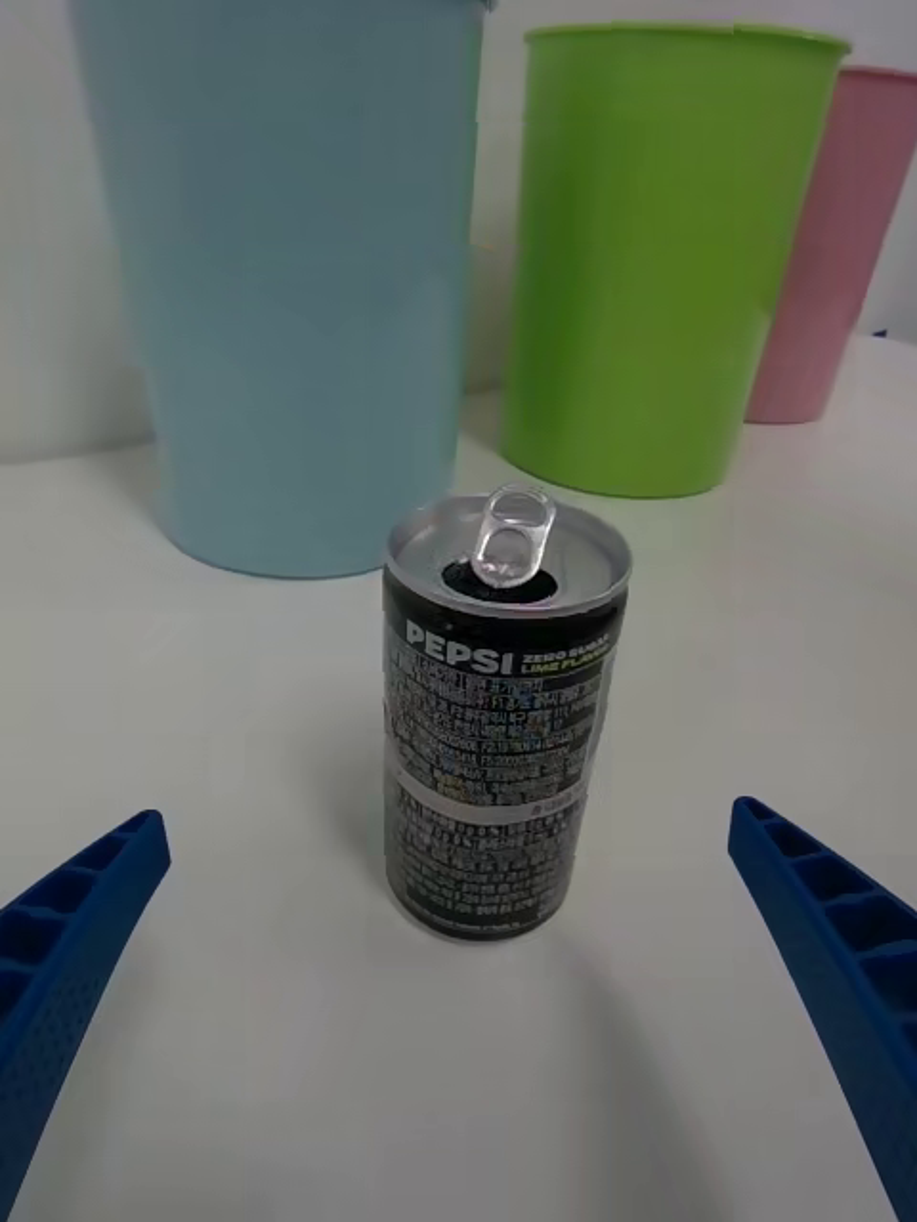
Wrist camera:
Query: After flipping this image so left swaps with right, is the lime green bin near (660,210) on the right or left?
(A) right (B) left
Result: (B)
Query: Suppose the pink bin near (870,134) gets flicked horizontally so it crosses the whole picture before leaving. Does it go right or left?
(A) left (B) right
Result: (A)
